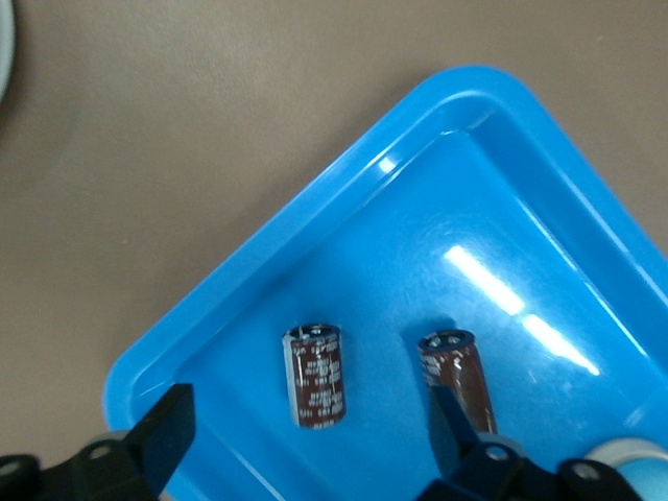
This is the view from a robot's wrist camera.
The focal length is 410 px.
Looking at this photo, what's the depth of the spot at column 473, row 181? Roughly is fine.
21 cm
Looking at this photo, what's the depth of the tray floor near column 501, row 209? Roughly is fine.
21 cm
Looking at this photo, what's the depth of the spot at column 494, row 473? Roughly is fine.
10 cm
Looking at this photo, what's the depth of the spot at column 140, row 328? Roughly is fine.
23 cm
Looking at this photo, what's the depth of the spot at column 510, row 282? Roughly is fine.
22 cm
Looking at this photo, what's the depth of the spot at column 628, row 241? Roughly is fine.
19 cm
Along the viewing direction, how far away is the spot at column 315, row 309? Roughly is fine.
22 cm
